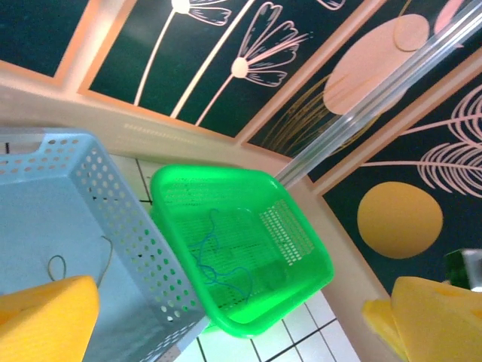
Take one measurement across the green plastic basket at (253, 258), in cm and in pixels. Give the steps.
True span: about 26.3 cm
Edge pixels: (192, 166), (286, 313)
Apparent span = sqrt((286 - 192)^2 + (313 - 166)^2) = 174 px
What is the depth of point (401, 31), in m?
0.587
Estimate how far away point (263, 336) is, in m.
0.492
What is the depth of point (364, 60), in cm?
61.4
